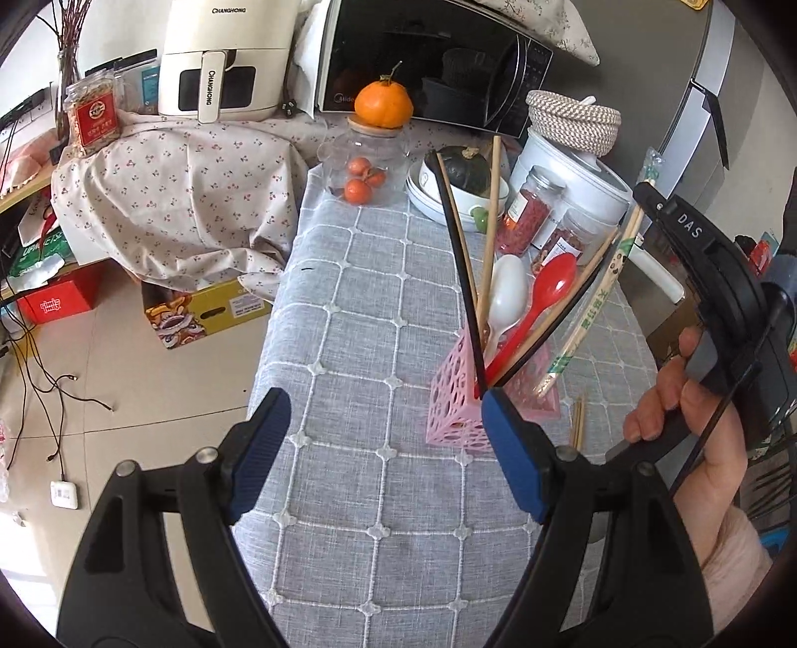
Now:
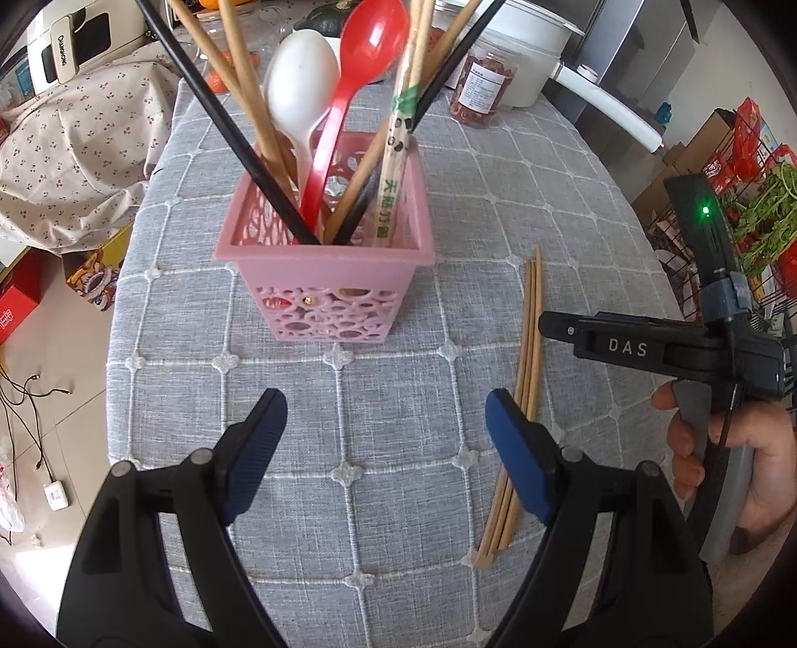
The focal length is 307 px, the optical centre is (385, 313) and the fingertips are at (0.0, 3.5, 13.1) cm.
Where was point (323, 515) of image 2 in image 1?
[443, 559]
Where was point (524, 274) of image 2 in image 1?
[573, 410]
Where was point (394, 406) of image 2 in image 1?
[493, 491]
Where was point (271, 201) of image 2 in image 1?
[477, 368]
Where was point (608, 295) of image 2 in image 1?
[624, 426]
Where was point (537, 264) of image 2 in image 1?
[582, 404]
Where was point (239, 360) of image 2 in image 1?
[397, 453]
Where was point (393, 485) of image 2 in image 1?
[488, 541]
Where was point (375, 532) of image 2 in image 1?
[473, 571]
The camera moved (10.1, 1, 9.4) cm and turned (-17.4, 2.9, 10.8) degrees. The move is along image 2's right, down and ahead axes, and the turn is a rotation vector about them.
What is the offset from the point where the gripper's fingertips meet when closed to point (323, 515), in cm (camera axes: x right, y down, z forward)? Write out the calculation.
Same point in image 1: (443, 559)
Lens distortion: too large to triangulate
Estimated depth: about 14.2 cm
Right of the camera: about -3.5 cm
Down from the camera: about 11.3 cm
From the fingertips = (right, down, depth) - fingertips = (-3.5, 11.3, 14.2) - (0.0, 3.5, 13.1) = (-3.5, 7.8, 1.1) cm
Between the fingers? no
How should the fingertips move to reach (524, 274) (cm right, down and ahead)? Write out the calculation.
Same point in image 1: (573, 410)
Lens distortion: too large to triangulate
Estimated depth: about 23.1 cm
Right of the camera: about 11.4 cm
Down from the camera: about -3.2 cm
From the fingertips = (right, down, depth) - fingertips = (11.4, -3.2, 23.1) - (0.0, 3.5, 13.1) = (11.4, -6.7, 10.0) cm
Between the fingers? no
